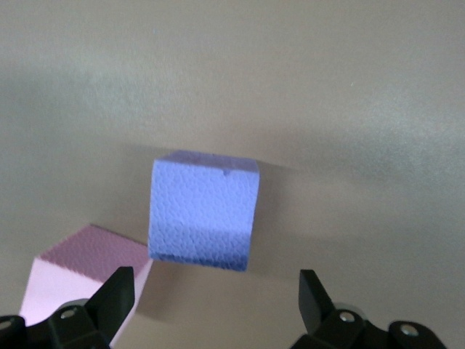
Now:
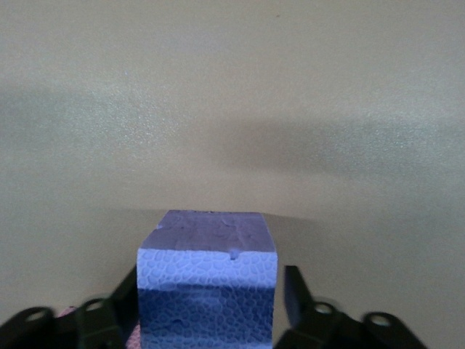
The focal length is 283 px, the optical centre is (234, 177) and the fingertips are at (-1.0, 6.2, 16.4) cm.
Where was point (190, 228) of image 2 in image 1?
[195, 159]
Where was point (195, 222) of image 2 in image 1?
[199, 157]
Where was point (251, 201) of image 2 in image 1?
[247, 149]
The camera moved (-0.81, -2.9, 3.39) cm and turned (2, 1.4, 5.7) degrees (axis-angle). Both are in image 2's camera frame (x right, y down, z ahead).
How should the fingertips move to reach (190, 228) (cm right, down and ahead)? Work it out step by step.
In image 1: (195, 159)
Lens distortion: small
Without the rotation = (195, 159) rotated by (-2, -1.4, -5.7) degrees = (187, 173)
Disparity in y = 173 - 228 = -55 px
Pixels from centre = 173 - 177 = -4 px
Depth = (focal length × move down - pixels from centre × move ahead) / disparity = (283 × (-2.9) - (-4) × 3.39) / (-55) = (-820.7 - (-13.56)) / (-55) = -807.14 / (-55) = 14.7 cm
Right of the camera = (x - centre x) × depth / focal length = (190 - 234) × 14.7 / 283 = -2.3 cm
Down from the camera = (y - centre y) × depth / focal length = (228 - 177) × 14.7 / 283 = 2.6 cm
From the fingertips = (right, down, depth) - fingertips = (-2.3, 2.6, 14.7) - (-1.0, 6.2, 16.4) = (-1.3, -3.6, -1.7) cm
Would closing now pinch that exact spot? no
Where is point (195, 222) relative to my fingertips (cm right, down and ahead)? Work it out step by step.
In image 1: (199, 157)
Lens distortion: small
Without the rotation = (199, 157) rotated by (-2, -1.4, -5.7) degrees = (191, 171)
Disparity in y = 171 - 222 = -51 px
Pixels from centre = 171 - 177 = -6 px
Depth = (focal length × move down - pixels from centre × move ahead) / disparity = (283 × (-2.9) - (-6) × 3.39) / (-51) = (-820.7 - (-20.34)) / (-51) = -800.36 / (-51) = 15.7 cm
Right of the camera = (x - centre x) × depth / focal length = (195 - 234) × 15.7 / 283 = -2.2 cm
Down from the camera = (y - centre y) × depth / focal length = (222 - 177) × 15.7 / 283 = 2.5 cm
From the fingertips = (right, down, depth) - fingertips = (-2.2, 2.5, 15.7) - (-1.0, 6.2, 16.4) = (-1.2, -3.7, -0.7) cm
Would closing now pinch that exact spot? no
